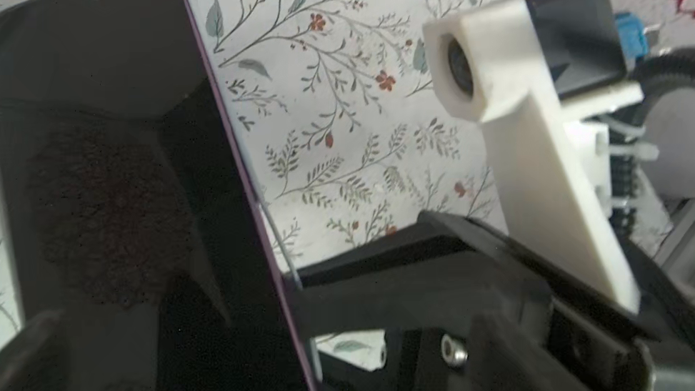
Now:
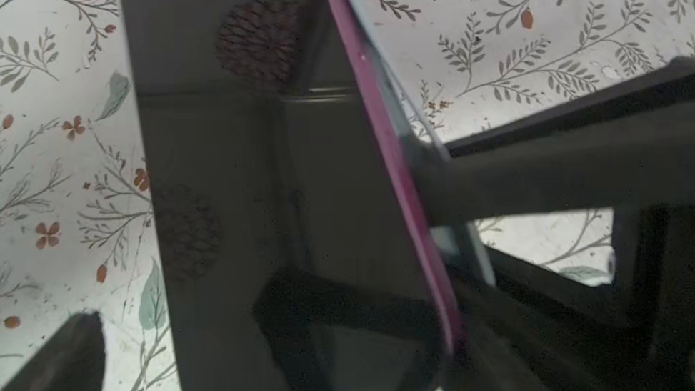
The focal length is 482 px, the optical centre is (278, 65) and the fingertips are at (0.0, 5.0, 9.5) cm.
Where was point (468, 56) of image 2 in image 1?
[286, 165]
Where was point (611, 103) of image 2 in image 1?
[394, 250]
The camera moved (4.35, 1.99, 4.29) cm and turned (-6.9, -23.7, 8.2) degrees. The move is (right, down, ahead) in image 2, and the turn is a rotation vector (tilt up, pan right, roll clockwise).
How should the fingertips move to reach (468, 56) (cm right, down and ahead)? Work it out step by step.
Same point in image 1: (286, 165)
Lens distortion: small
Corrected for the turn = (286, 165) rotated by (6.9, 23.7, -8.2) degrees = (508, 95)
Parallax in x = 508 − 468 = 40 px
Pixels from centre = 508 − 278 = 230 px
Depth = (focal length × move right − pixels from centre × move ahead) / parallax = (482 × 4.35 − 230 × 4.29) / 40 = (2096.7 − 986.7) / 40 = 1110 / 40 = 27.8 cm
Right of the camera = (x − centre x) × depth / focal length = (468 − 278) × 27.8 / 482 = 11.0 cm
Down from the camera = (y − centre y) × depth / focal length = (56 − 65) × 27.8 / 482 = -0.5 cm
From the fingertips = (right, down, depth) − fingertips = (11.0, -0.5, 27.8) − (0.0, 5.0, 9.5) = (11.0, -5.5, 18.3) cm
Would the fingertips close on that exact spot? no
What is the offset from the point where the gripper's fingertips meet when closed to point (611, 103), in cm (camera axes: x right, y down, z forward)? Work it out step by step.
Same point in image 1: (394, 250)
Lens distortion: small, but non-square pixels can throw off triangulation
Depth by eye ≈ 9.1 cm
Right of the camera = (x − centre x) × depth / focal length = (611 − 278) × 9.1 / 482 = 6.3 cm
Down from the camera = (y − centre y) × depth / focal length = (103 − 65) × 9.1 / 482 = 0.7 cm
From the fingertips = (right, down, depth) − fingertips = (6.3, 0.7, 9.1) − (0.0, 5.0, 9.5) = (6.3, -4.3, -0.4) cm
Would the fingertips close on that exact spot? no
